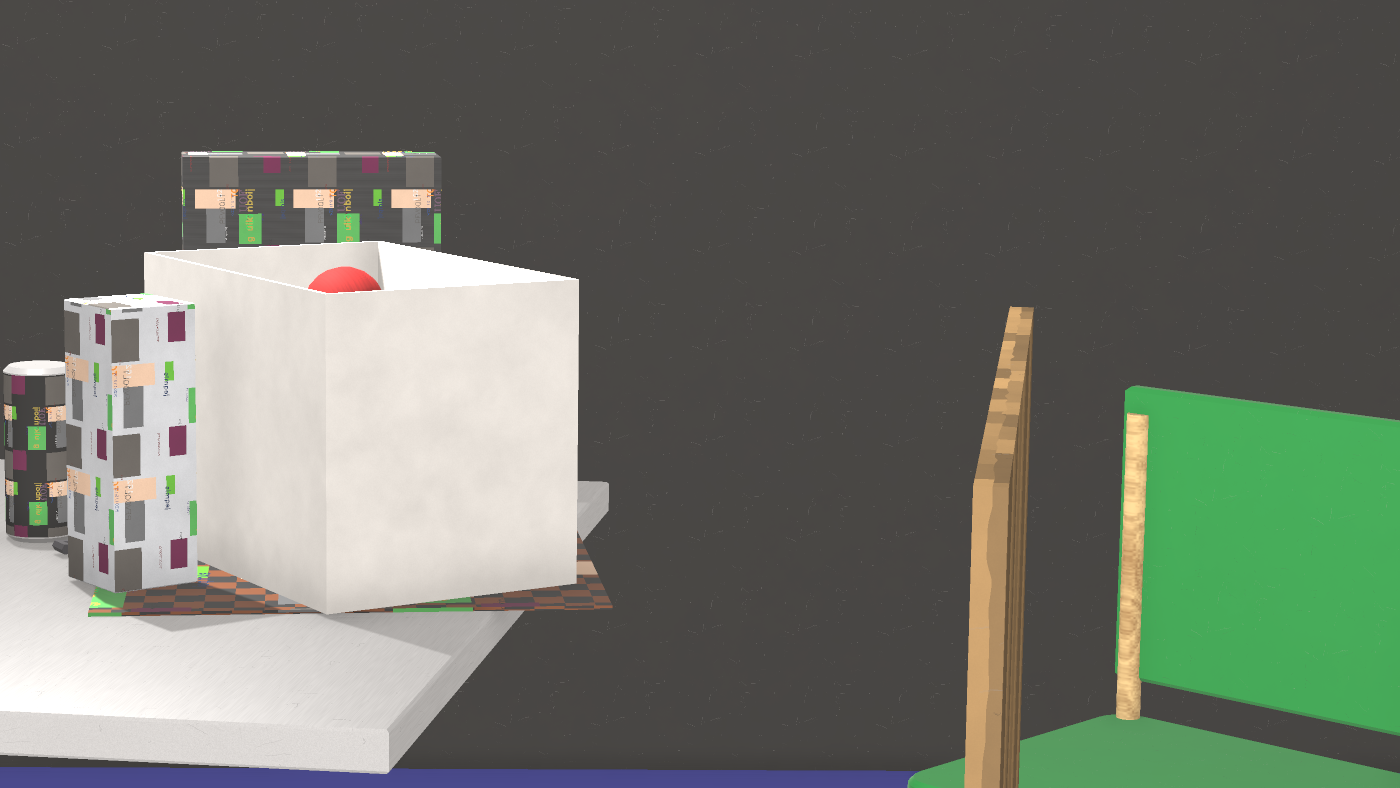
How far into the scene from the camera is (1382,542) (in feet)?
10.775

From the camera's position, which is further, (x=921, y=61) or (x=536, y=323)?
(x=921, y=61)

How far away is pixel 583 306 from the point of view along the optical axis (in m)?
4.851

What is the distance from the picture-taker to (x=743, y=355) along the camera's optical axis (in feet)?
15.988

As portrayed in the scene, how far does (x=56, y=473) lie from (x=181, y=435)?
0.667 ft

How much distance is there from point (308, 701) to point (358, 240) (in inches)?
26.90

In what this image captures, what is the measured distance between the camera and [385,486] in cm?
207.2

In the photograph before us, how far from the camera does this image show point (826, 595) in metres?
4.938

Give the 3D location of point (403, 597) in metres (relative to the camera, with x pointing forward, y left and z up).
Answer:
(2.092, 0.206, -0.141)

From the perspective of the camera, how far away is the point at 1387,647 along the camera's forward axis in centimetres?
329.3

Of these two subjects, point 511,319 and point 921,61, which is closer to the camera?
point 511,319

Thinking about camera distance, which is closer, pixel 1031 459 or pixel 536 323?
pixel 536 323

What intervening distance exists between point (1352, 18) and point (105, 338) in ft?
10.333

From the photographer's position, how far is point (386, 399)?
2063mm

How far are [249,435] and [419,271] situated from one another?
24.4cm

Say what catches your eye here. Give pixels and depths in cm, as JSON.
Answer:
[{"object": "can", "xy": [35, 451], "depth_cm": 228.3}]

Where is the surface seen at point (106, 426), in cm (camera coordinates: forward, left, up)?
(210.3, 41.4, -2.3)

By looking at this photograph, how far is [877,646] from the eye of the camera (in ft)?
16.253
